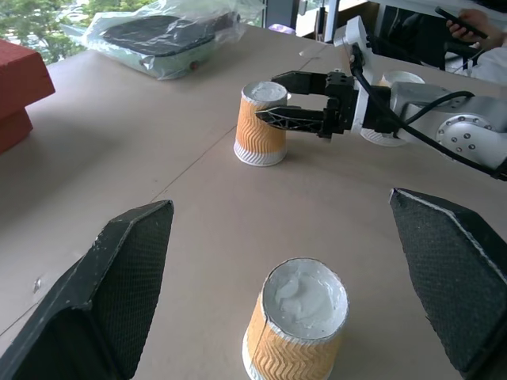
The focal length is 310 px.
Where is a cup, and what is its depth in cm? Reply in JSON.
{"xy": [259, 144], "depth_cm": 35.5}
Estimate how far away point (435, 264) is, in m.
0.075
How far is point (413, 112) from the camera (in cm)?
29.2
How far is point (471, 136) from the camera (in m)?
0.273
